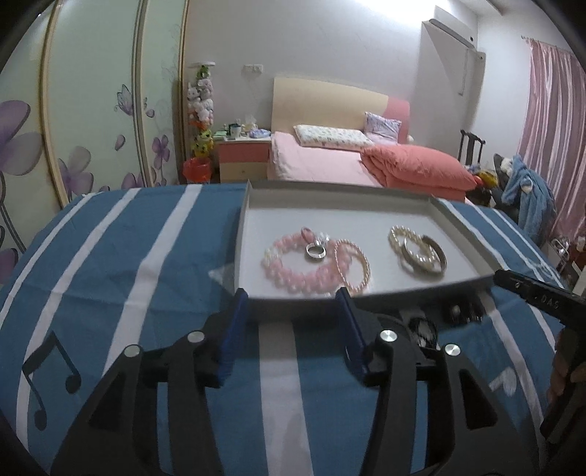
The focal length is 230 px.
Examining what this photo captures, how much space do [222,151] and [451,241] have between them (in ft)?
6.029

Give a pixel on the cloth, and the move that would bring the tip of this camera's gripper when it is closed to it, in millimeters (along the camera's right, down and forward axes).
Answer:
(110, 274), offset (-199, 5, 53)

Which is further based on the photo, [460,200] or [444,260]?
[460,200]

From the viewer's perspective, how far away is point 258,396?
0.403ft

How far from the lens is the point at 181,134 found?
1792mm

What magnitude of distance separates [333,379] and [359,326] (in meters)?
0.085

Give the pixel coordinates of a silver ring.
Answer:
(315, 251)

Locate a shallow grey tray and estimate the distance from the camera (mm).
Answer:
(462, 226), 279 mm

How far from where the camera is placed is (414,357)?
62mm

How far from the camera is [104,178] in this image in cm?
80.0

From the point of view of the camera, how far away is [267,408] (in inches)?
4.59

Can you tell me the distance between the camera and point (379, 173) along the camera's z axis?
1.294m

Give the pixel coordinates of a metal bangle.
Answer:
[418,250]

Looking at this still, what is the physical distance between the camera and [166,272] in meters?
0.201

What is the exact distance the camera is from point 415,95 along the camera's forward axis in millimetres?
1860

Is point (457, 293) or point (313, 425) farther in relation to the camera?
point (457, 293)

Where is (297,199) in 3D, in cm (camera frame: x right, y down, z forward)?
(0.8, -5.6, 32.3)

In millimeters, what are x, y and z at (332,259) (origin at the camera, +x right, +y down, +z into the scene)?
(42, 21, 230)

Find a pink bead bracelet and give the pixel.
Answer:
(289, 272)

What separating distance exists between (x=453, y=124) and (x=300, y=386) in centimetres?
326.2

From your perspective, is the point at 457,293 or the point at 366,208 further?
the point at 366,208

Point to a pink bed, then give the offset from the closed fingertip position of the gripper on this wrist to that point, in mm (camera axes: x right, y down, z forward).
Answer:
(329,161), offset (252, -554, 1313)

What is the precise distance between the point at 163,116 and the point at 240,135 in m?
0.702
